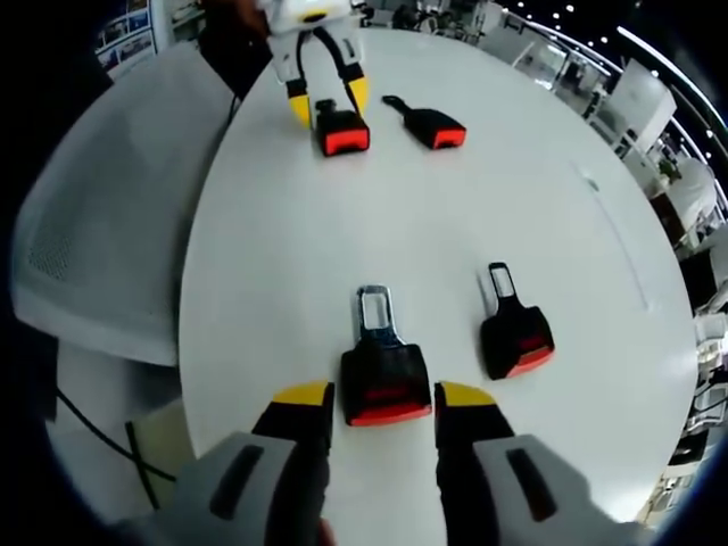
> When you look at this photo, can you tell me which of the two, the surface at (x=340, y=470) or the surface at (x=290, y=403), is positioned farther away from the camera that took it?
surface at (x=340, y=470)
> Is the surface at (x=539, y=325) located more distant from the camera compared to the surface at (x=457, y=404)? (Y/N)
Y.
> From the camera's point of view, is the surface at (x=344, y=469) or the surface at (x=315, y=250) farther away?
surface at (x=315, y=250)
